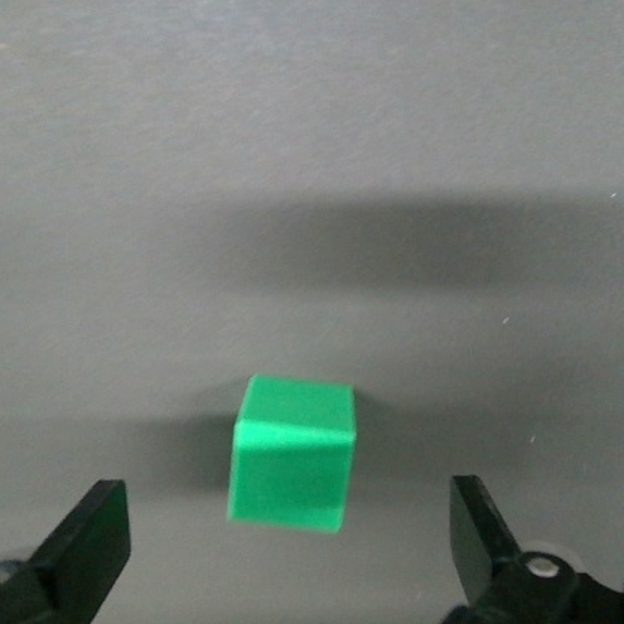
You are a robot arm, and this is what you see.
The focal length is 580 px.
How far is the green cube at (292, 452) from the tool's pointing line, up or down, in the wrist camera image?
Answer:
Around 18 mm up, I think.
